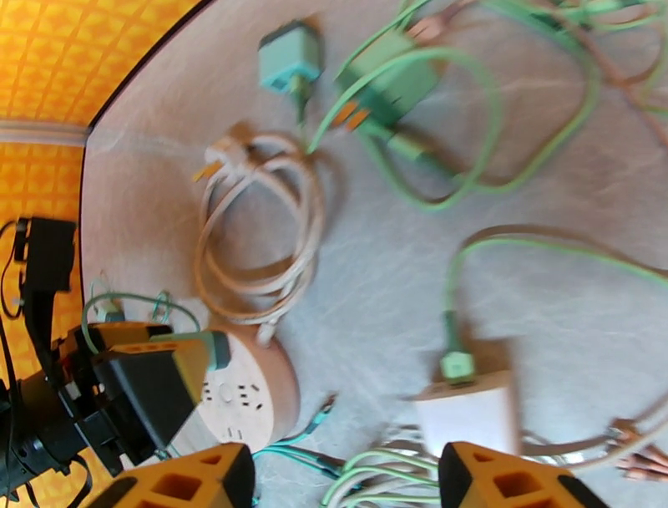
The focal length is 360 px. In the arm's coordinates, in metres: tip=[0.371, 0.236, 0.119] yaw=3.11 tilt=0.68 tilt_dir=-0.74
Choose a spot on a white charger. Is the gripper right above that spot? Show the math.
White charger: pixel (476, 414)
Going straight down, the gripper lands at: (447, 363)
Error right in the image ≈ 0.019 m
Error up in the image ≈ -0.021 m
Image right, in the arm's axes = (cos(yaw), sin(yaw)) = (cos(3.11), sin(3.11)) = (-1.000, 0.032)
Image up, in the arm's axes = (-sin(yaw), cos(yaw)) = (-0.032, -1.000)
Move = error right × image right + error up × image up = 0.019 × (-1.000, 0.032) + (-0.021) × (-0.032, -1.000) = (-0.018, 0.022) m
Target = tip + move = (0.371, 0.236) + (-0.018, 0.022) = (0.353, 0.258) m
Distance to move = √((-0.018)² + 0.022²) = 0.028 m
Lined up (within 0.02 m)? 0.028 ≥ 0.02, so no
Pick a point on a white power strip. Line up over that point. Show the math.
White power strip: pixel (249, 406)
Going straight down, the gripper lands at: (447, 363)
Error right in the image ≈ -0.133 m
Error up in the image ≈ -0.051 m
Image right, in the arm's axes = (cos(yaw), sin(yaw)) = (cos(3.11), sin(3.11)) = (-1.000, 0.032)
Image up, in the arm's axes = (-sin(yaw), cos(yaw)) = (-0.032, -1.000)
Move = error right × image right + error up × image up = -0.133 × (-1.000, 0.032) + (-0.051) × (-0.032, -1.000) = (0.135, 0.047) m
Target = tip + move = (0.371, 0.236) + (0.135, 0.047) = (0.506, 0.283) m
Distance to move = √(0.135² + 0.047²) = 0.143 m
Already lined up (within 0.02 m)? 0.143 ≥ 0.02, so no
